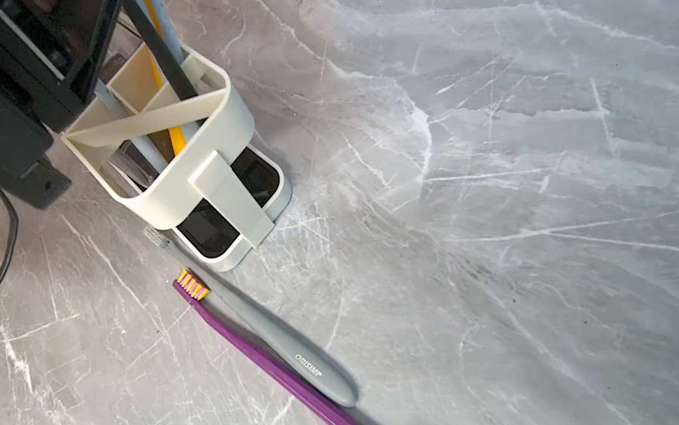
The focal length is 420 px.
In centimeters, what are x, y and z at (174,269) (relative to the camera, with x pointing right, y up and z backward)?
(-12.3, -3.9, -29.3)

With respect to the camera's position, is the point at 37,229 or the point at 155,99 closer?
the point at 155,99

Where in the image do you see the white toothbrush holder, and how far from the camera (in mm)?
[222,135], 209 mm

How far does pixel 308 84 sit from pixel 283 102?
24 millimetres

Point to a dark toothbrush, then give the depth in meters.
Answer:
(160,48), 0.189 meters

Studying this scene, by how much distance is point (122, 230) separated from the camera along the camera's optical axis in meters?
0.31

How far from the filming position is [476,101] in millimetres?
304

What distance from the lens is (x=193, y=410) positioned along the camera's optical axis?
256 millimetres

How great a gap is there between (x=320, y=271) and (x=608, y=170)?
17.2 cm

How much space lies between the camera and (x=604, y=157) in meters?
0.28

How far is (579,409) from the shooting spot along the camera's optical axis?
23.4cm

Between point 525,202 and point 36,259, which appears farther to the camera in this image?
point 36,259

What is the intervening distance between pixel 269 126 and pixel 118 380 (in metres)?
0.21

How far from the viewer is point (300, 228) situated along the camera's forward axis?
0.29m

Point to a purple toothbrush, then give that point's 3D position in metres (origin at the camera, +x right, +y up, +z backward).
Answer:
[328,410], at (-0.008, -0.105, -0.237)

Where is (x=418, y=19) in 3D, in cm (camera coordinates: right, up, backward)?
(5.4, 13.4, -33.7)

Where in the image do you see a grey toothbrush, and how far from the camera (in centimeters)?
(273, 343), 25.9 centimeters

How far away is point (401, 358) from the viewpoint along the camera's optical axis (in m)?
0.25

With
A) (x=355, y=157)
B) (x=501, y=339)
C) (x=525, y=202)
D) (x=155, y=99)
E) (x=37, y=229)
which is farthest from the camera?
(x=37, y=229)

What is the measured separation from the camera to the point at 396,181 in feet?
0.96

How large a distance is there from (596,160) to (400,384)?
0.542 ft
